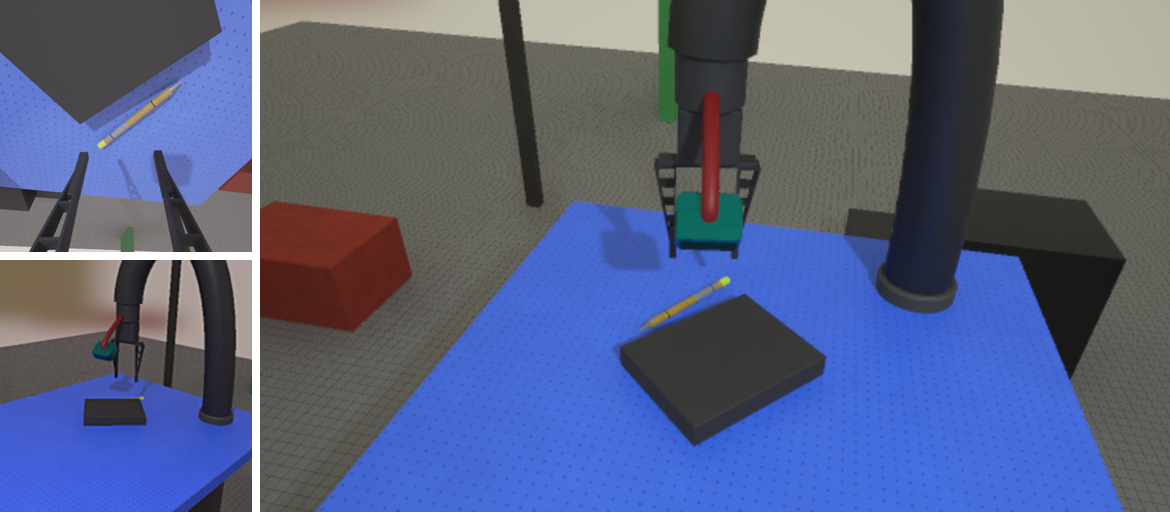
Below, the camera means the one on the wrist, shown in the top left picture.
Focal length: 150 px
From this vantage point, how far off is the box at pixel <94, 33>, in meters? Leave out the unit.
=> 0.120
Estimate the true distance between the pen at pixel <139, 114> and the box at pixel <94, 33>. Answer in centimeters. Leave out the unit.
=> 9.6
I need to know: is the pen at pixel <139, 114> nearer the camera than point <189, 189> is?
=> yes
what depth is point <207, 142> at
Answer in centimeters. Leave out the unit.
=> 22.7
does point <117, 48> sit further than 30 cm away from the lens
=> no
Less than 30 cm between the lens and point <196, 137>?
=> yes
